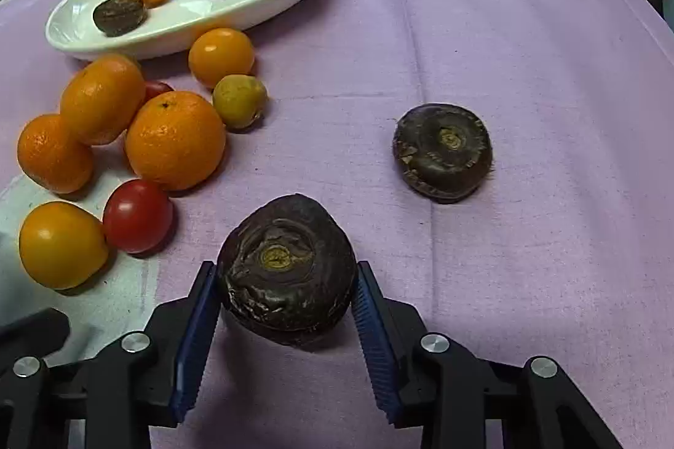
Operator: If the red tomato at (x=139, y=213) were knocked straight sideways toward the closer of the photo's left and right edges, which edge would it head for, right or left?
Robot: left
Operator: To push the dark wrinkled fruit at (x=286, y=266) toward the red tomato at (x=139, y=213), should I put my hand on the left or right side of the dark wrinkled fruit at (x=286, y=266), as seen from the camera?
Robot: right
